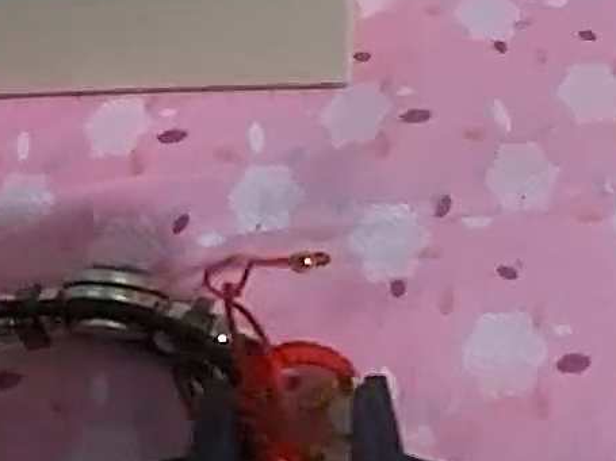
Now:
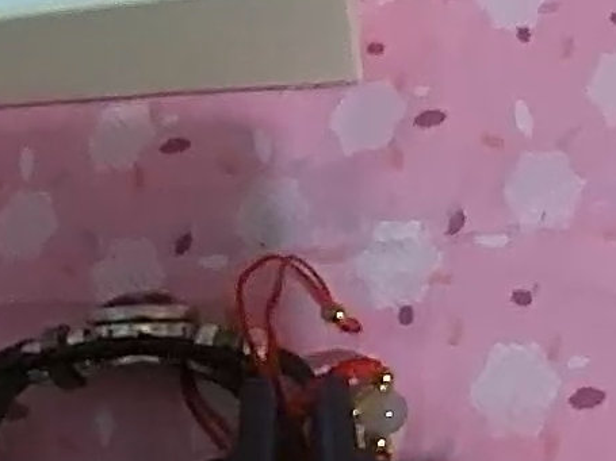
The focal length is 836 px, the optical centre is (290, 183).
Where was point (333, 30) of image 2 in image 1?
[330, 23]
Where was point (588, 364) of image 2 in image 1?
[572, 331]
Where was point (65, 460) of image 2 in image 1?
[57, 425]
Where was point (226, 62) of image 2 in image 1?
[226, 56]
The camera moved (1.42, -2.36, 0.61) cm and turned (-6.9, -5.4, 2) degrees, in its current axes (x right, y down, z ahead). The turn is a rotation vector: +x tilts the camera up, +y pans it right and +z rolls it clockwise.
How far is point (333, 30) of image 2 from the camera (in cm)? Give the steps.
Match in image 1: (330, 23)
Lens distortion: small
Corrected for the turn = (330, 23) rotated by (6.9, 5.4, -2) degrees = (404, -89)
Shift in y = -89 − 30 = -119 px
Pixels from centre = -89 − 183 = -272 px
Depth = (focal length × move down − pixels from centre × move ahead) ÷ shift = (836 × (-2.36) − (-272) × 0.61) ÷ (-119) = (-1972.96 − (-165.92)) ÷ (-119) = -1807.04 ÷ (-119) = 15.2 cm
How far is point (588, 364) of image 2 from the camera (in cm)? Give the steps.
Match in image 1: (572, 331)
Lens distortion: too large to triangulate
Depth by eye ≈ 13.6 cm
